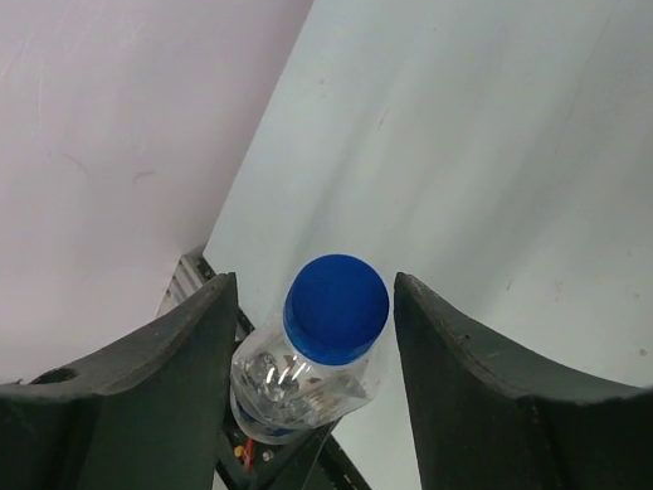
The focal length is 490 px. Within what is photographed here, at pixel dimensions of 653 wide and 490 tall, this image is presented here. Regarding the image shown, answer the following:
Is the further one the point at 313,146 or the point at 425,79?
the point at 313,146

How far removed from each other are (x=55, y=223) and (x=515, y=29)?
65.6 cm

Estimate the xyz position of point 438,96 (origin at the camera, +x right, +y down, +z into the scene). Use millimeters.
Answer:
(115, -153, 501)

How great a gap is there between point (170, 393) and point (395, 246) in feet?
1.428

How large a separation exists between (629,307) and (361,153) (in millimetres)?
323

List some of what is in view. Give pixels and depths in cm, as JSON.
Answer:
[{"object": "blue cap", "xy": [336, 306], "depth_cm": 14.3}]

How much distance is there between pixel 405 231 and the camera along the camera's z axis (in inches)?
19.79

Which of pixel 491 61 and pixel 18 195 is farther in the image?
pixel 18 195

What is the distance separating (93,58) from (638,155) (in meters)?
0.635

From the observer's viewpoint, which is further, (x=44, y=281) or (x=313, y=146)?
(x=44, y=281)

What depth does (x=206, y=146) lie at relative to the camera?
2.584ft

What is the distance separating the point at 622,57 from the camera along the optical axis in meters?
0.373

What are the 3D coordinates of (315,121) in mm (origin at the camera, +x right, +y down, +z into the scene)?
(-15, -164, 649)

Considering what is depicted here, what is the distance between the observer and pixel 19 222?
2.258 ft

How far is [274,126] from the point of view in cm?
71.8

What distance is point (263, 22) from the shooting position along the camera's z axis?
73.9 centimetres

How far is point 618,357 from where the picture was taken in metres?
0.342

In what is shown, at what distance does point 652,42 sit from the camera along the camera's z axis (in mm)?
360
